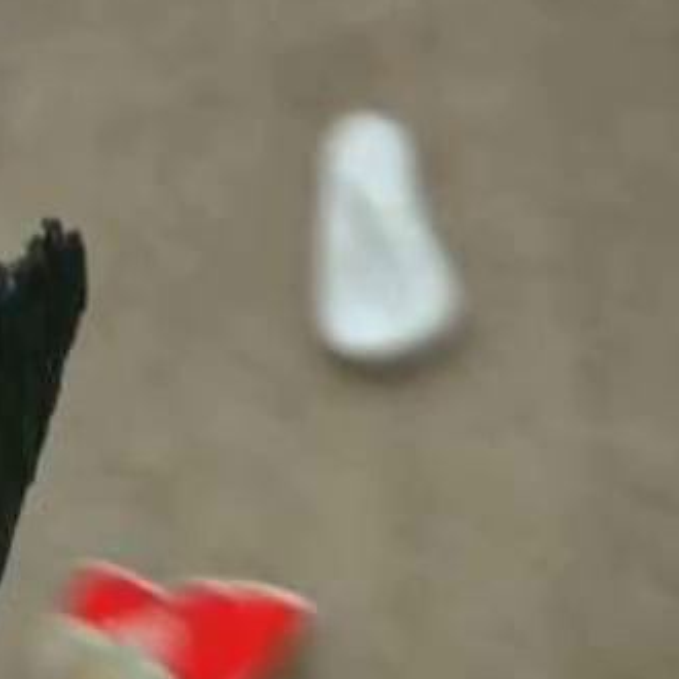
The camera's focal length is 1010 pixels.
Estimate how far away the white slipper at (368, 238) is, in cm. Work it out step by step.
True span ≈ 9.9 cm
Edges: (317, 238), (437, 238)
Span in pixels = 437 - 317 = 120 px
Distance from the camera = focal length · true span / span in pixels = 1010 · 9.9 / 120 = 83.3 cm
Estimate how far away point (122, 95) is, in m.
1.12
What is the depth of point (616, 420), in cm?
68.7
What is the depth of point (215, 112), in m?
1.06
